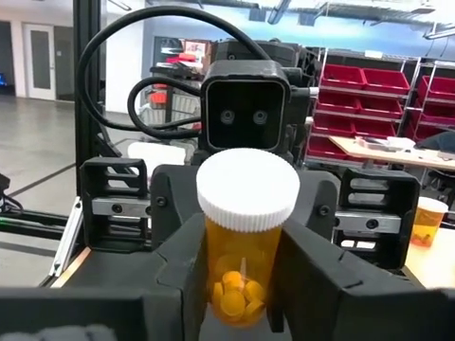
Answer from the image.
* **gripper opening for the white cap @ <248, 183>:** 2.6 cm.
* **camera depth of the white cap @ <248, 183>:** 8.1 cm.
